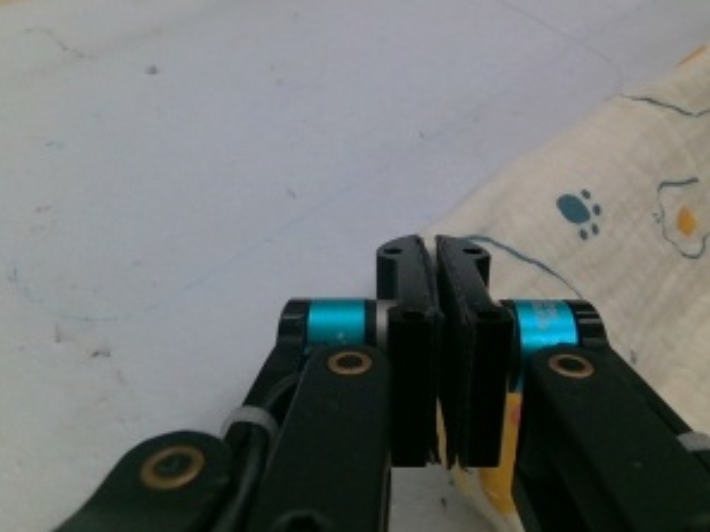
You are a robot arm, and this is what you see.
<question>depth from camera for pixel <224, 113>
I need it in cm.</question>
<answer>22.6cm.</answer>
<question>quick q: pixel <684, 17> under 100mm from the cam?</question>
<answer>Nope.</answer>
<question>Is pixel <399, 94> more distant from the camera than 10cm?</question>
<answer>Yep.</answer>
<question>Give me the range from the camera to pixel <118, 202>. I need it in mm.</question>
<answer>It's about 192mm away.</answer>
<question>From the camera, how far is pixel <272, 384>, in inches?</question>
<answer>Depth: 3.0in.</answer>
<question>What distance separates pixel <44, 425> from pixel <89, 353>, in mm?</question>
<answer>The distance is about 22mm.</answer>
